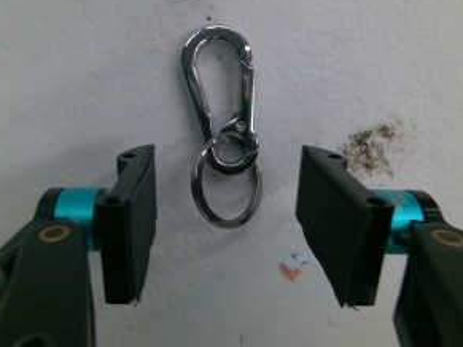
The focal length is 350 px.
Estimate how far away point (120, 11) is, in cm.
11.0
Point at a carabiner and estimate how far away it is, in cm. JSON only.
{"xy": [237, 132], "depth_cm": 11.5}
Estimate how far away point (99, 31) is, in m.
0.110
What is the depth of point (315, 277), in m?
0.129
